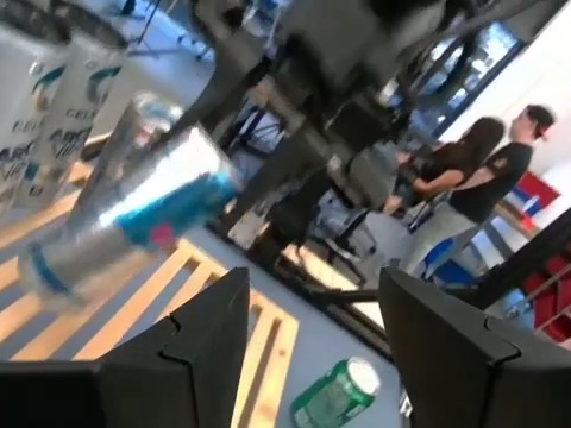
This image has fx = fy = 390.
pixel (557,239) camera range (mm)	607
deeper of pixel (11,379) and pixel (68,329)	pixel (68,329)
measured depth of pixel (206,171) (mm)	183
